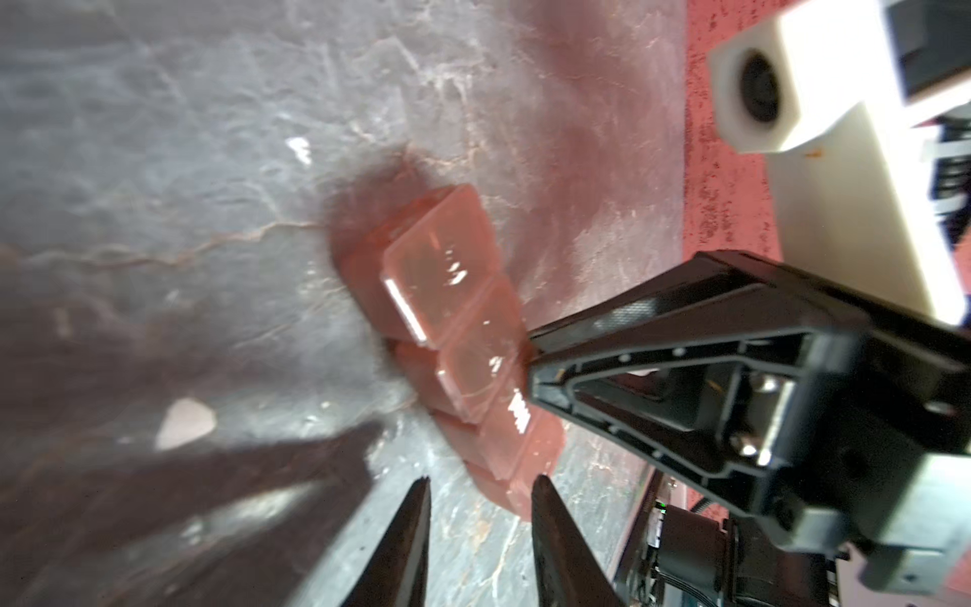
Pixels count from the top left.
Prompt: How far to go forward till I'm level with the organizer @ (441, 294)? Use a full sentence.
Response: The gripper's remaining advance to be level with the organizer @ (441, 294) is 2 centimeters.

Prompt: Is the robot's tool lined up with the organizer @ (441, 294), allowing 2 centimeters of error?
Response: No.

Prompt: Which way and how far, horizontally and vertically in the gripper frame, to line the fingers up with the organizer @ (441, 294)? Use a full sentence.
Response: In gripper coordinates, pointing the fingers straight at the organizer @ (441, 294) calls for a shift of 1 centimeter left and 5 centimeters up.

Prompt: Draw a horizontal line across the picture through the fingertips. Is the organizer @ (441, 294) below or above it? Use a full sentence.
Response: In the picture, the organizer @ (441, 294) is above the fingertips.

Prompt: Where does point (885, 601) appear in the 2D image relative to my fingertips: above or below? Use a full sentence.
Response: Point (885, 601) appears below the fingertips in the 2D image.

